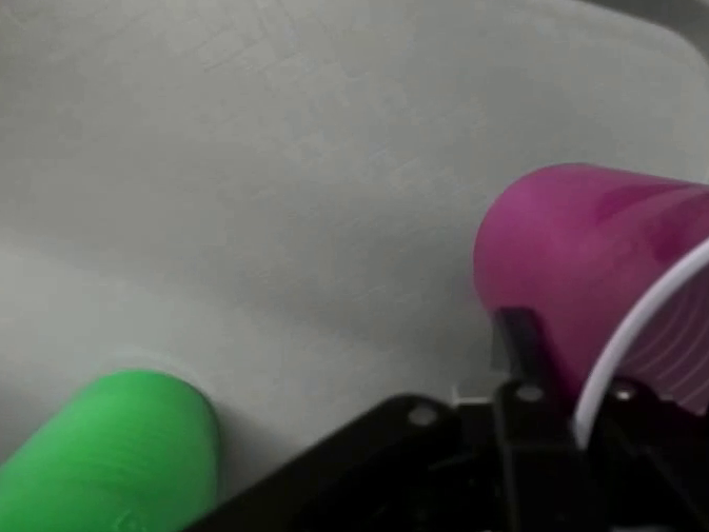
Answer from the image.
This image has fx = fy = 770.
Operator: Next: the surface at column 660, row 40 or the surface at column 273, row 419, which is closer to the camera?
Robot: The surface at column 660, row 40.
Operator: The surface at column 307, row 56 is how far from the camera? Round it.
Robot: 0.25 m.
Operator: What distance is the surface at column 642, row 35 from the camera at? Round it.
Robot: 0.25 m.
Operator: How far off is the surface at column 320, row 397 from the surface at column 660, row 40? Round it.
Robot: 0.17 m.
Operator: Estimate the distance that separates the surface at column 642, row 35 and the surface at column 45, row 284. Round it.
Robot: 0.22 m.
